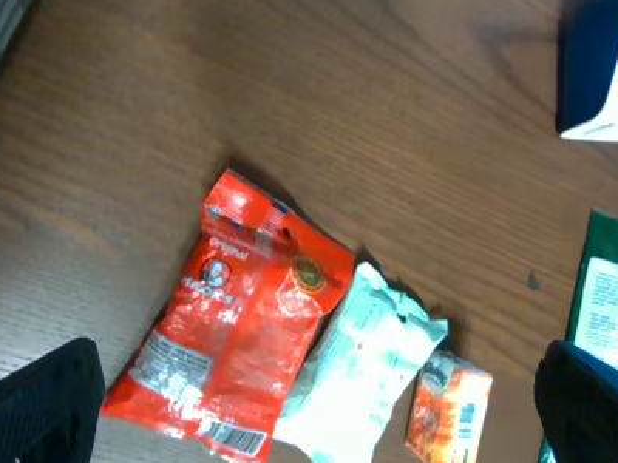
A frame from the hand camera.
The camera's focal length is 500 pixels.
In the camera picture, the vertical way to aim at the small orange box at 455,383 is down.
The sideways correction needed to align the end effector with the small orange box at 455,383 is 9 centimetres to the right.
The small orange box at 455,383 has a depth from the camera of 33 centimetres.
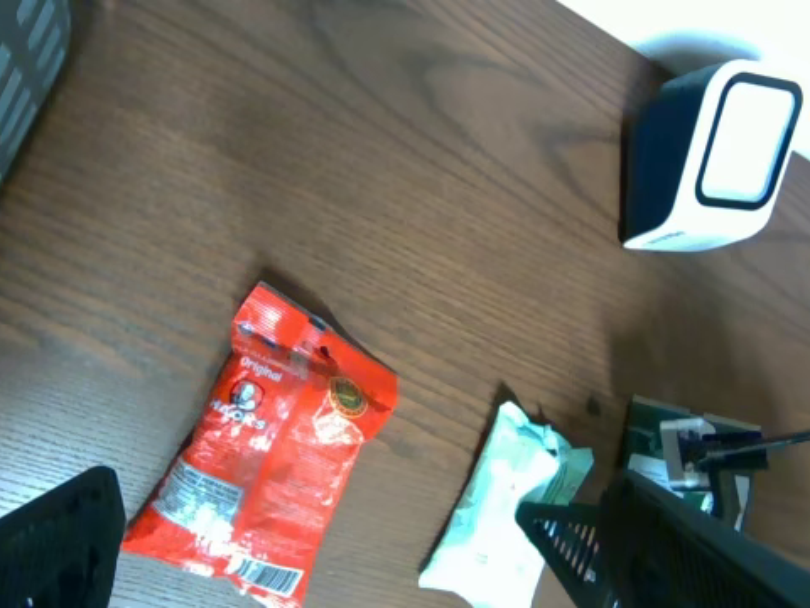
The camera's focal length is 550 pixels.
In the camera picture, the vertical way to aim at the packet at 235,517 is down.
The sideways correction needed to align the end effector with the packet at 235,517 is 7 centimetres to the left.
The packet at 235,517 has a depth from the camera of 30 centimetres.
